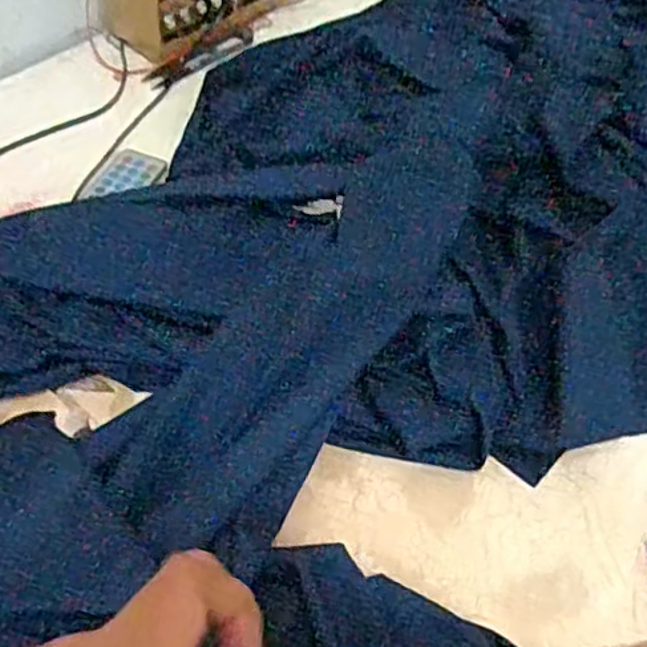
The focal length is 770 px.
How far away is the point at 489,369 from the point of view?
47.4cm

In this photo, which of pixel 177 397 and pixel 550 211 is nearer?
pixel 177 397

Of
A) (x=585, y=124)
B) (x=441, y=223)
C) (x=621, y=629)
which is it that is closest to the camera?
(x=621, y=629)

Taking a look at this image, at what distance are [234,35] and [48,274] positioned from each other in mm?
334

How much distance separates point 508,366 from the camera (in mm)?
476

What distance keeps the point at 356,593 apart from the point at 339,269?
21.4 cm

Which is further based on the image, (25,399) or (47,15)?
(47,15)

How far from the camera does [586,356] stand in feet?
1.57

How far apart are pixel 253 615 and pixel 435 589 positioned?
189 millimetres

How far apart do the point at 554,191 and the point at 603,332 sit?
111 millimetres

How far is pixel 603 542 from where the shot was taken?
442 millimetres

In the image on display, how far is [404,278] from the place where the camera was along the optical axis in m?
0.50

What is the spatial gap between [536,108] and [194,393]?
0.34m

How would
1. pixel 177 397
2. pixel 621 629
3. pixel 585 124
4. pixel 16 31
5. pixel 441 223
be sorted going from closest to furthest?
pixel 621 629 → pixel 177 397 → pixel 441 223 → pixel 585 124 → pixel 16 31

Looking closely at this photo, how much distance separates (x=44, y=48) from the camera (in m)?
0.70

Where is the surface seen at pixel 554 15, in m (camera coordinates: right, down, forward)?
(0.200, -0.265, 0.700)

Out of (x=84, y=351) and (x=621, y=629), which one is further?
(x=84, y=351)

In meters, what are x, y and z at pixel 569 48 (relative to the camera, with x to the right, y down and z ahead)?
(0.200, -0.222, 0.657)

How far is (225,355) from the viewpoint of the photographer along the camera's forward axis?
1.559 feet

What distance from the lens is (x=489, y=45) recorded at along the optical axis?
669mm

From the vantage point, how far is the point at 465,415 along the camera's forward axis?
18.24 inches

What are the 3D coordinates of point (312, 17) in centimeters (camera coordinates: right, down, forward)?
(-1.1, -28.9, 76.5)

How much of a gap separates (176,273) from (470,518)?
0.24 metres
